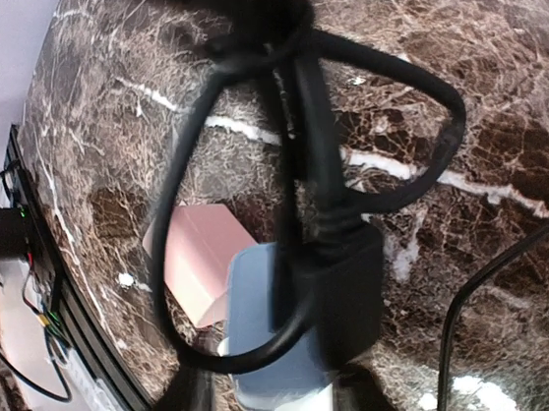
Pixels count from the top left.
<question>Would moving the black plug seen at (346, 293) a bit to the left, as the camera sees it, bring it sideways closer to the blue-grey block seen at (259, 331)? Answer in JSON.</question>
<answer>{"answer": "yes"}</answer>
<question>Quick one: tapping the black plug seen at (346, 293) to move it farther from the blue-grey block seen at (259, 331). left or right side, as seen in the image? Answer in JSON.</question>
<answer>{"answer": "left"}</answer>
